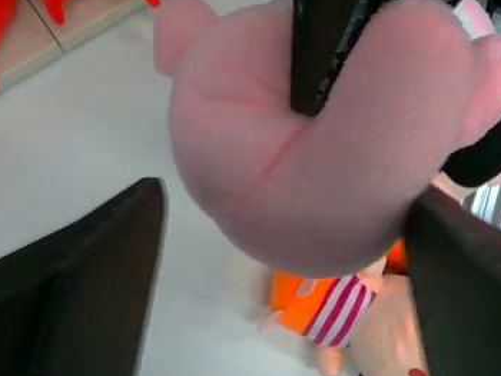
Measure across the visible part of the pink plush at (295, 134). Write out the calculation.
Physical size ≈ 8.7 cm
Endpoints: (170, 136), (484, 133)
Size in the image = √((484 - 170)² + (136 - 133)²) = 314 px
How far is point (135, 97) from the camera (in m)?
0.514
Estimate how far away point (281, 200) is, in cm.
13.3
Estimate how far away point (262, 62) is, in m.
0.143
